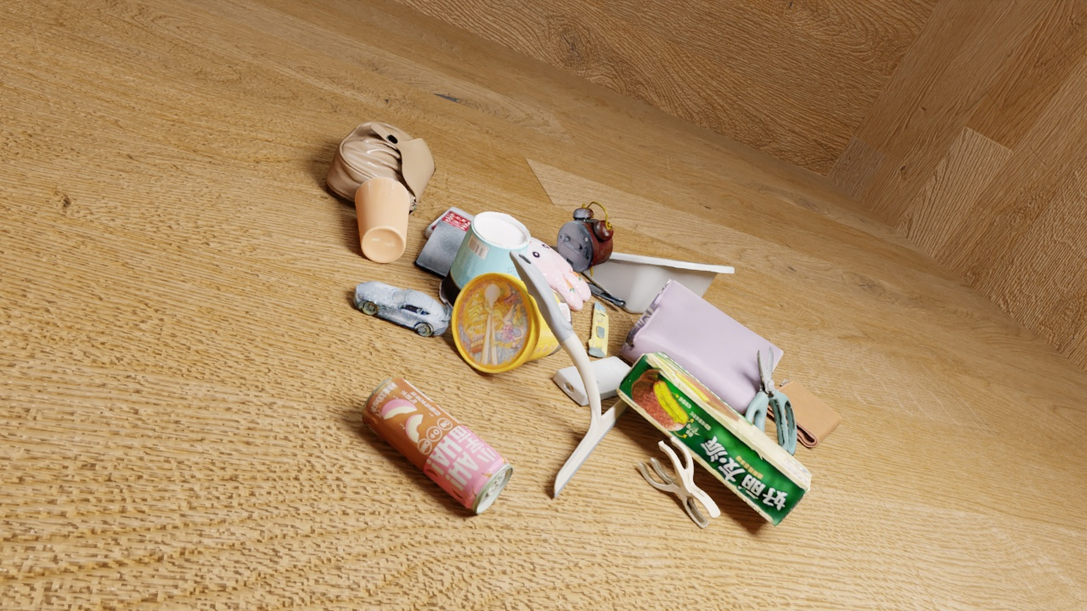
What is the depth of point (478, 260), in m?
0.969
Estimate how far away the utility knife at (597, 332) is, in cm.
115.6
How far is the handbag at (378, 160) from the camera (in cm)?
122.1
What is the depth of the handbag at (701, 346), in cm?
111.3
